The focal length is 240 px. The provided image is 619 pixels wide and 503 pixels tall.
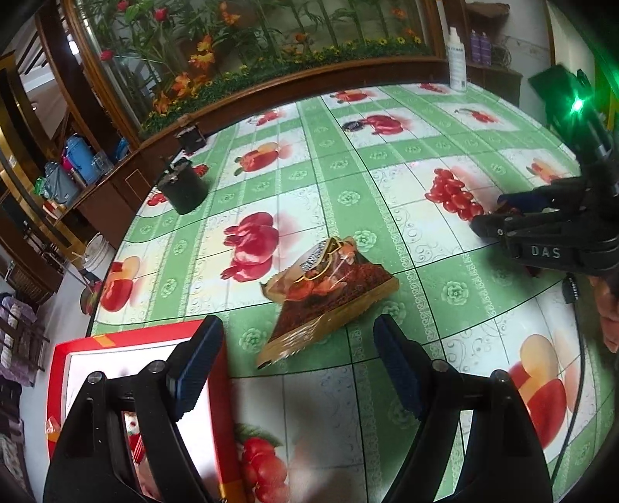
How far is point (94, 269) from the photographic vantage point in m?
1.31

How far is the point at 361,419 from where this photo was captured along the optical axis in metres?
0.11

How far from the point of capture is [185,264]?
0.800ft

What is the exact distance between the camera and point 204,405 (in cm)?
13.7

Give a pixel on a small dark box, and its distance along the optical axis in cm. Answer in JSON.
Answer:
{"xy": [190, 136], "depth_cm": 45.7}

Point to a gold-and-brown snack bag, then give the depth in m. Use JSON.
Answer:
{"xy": [333, 290], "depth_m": 0.129}

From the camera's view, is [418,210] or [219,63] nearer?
[418,210]

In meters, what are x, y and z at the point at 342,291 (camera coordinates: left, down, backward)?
(-0.024, 0.020, -0.126)

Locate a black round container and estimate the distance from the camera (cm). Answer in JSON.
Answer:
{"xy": [184, 190], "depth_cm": 28.9}

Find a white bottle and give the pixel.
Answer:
(457, 58)

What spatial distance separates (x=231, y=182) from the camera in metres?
0.32

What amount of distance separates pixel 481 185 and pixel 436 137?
11.8 cm

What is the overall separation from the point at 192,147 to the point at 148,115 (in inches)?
37.44

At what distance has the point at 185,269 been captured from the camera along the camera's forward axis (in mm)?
239

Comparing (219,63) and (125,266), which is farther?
(219,63)

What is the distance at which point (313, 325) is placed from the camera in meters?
0.11

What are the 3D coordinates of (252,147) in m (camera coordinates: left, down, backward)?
(0.080, -0.187, -0.385)

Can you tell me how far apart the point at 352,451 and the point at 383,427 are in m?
0.02

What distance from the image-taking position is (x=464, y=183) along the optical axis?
0.20 m

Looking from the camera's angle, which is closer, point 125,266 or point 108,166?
point 125,266

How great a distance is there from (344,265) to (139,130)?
57.76 inches

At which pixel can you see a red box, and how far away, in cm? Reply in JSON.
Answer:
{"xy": [132, 341], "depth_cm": 16.9}
